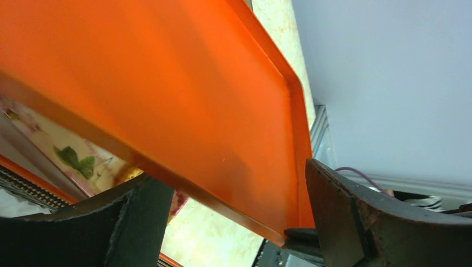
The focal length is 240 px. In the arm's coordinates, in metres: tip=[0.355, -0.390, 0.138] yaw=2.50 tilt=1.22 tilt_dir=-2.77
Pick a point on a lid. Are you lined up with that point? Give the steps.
Lid: pixel (162, 76)
Spot straight below the gripper: (231, 164)
Error right in the image ≈ -0.039 m
Error up in the image ≈ 0.051 m
Image right, in the arm's axes = (cos(yaw), sin(yaw)) = (cos(2.50), sin(2.50)) = (-0.801, 0.598)
Image up, in the arm's axes = (-sin(yaw), cos(yaw)) = (-0.598, -0.801)
Move = error right × image right + error up × image up = -0.039 × (-0.801, 0.598) + 0.051 × (-0.598, -0.801) = (0.001, -0.064) m
New position = tip + move = (0.355, -0.390) + (0.001, -0.064) = (0.356, -0.454) m
Distance to move = √(0.001² + (-0.064)²) = 0.064 m
Lined up (within 0.02 m)? 0.064 ≥ 0.02, so no
